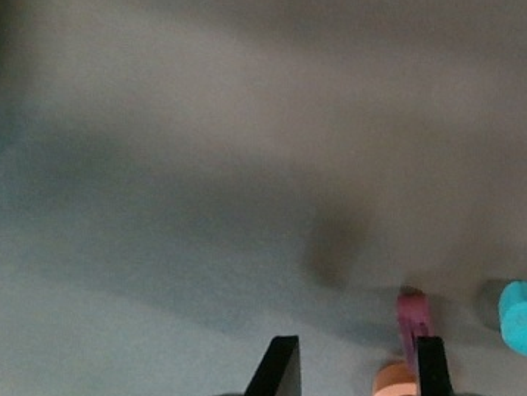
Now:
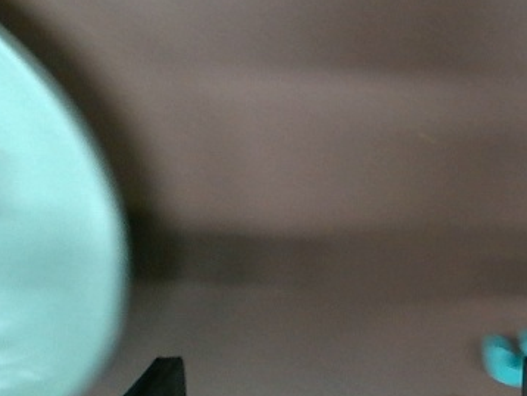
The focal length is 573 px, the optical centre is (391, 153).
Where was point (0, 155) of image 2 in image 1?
out of view
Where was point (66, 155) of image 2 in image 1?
out of view
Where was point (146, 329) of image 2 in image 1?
out of view
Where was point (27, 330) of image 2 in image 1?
out of view
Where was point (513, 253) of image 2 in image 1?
out of view
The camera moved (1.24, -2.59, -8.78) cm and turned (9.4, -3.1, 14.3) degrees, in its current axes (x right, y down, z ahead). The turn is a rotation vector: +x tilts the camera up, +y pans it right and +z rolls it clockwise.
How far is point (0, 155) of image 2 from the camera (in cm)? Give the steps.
Same point in image 1: out of view, so can't triangulate
Depth ≈ 19.7 cm
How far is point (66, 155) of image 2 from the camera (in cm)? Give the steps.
Same point in image 1: out of view, so can't triangulate
Depth ≈ 19.0 cm
